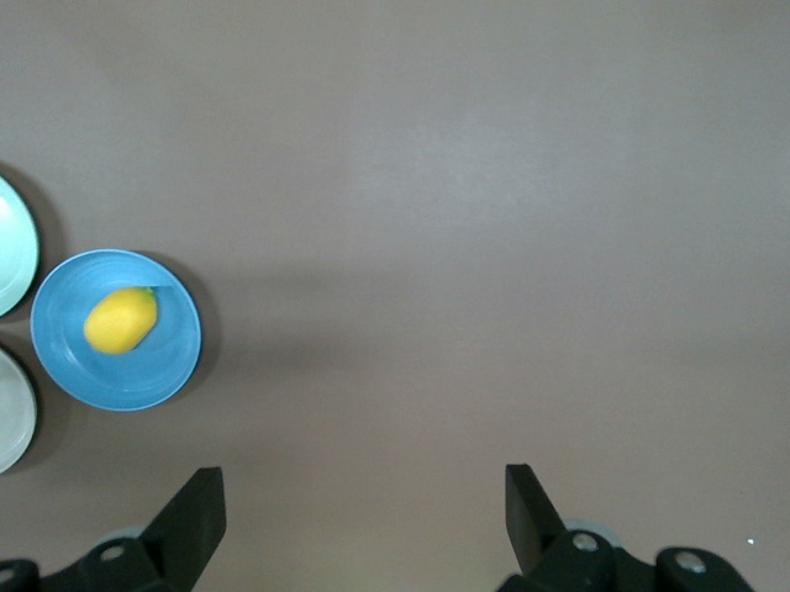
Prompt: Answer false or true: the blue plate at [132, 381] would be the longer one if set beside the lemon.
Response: true

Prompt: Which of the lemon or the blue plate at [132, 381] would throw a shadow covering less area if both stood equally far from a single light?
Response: the lemon

